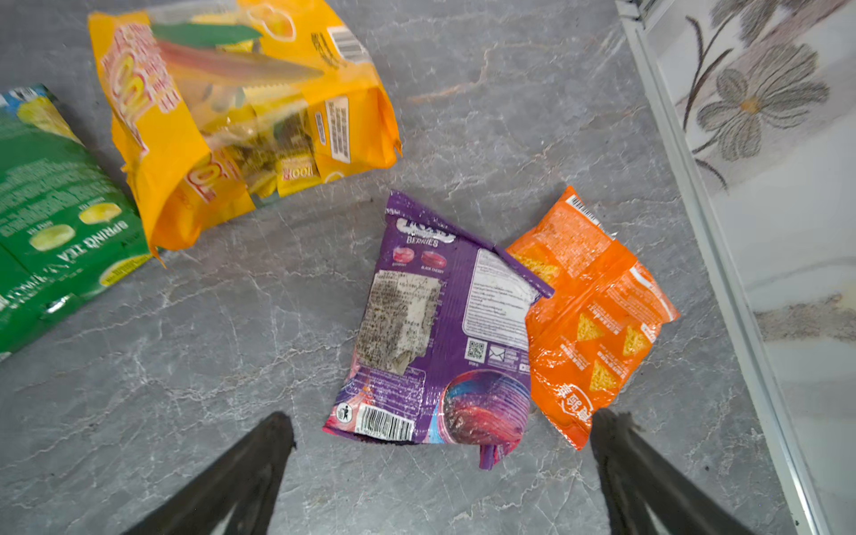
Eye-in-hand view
If the yellow-orange packet at <232, 116> were moved to exactly where the orange packet at <598, 324> is, would it look smaller in the photo?
Yes
Sweeping sideways from the photo's centre, which direction gets you to the orange packet at <598, 324> before you hit the edge, left or right?
Right
If the robot was trying to centre the yellow-orange packet at <232, 116>, did its aim overshoot to the right?
Yes
If the image were rotated 90 degrees counterclockwise, would the purple packet at <440, 333> be below or above the yellow-orange packet at <232, 116>?
Above
If this photo were cut into a left photo and a right photo, which one, right or left, would the orange packet at <598, 324> mostly fit into?
Right
